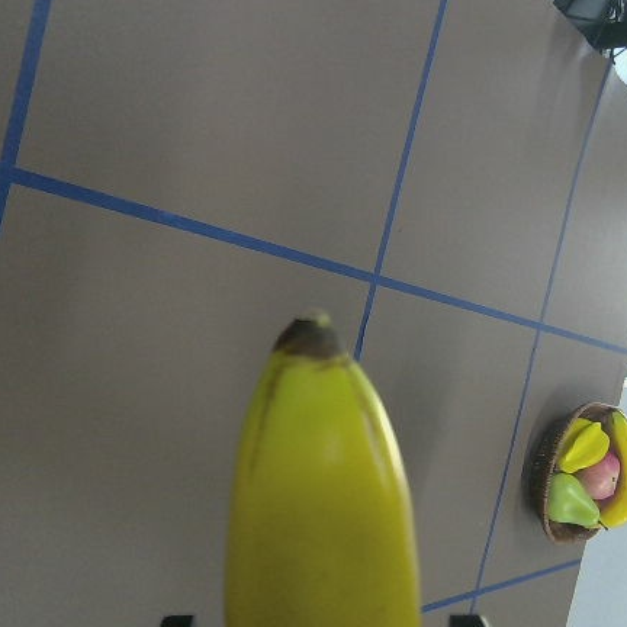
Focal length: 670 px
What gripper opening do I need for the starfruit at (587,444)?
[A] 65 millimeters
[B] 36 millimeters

A

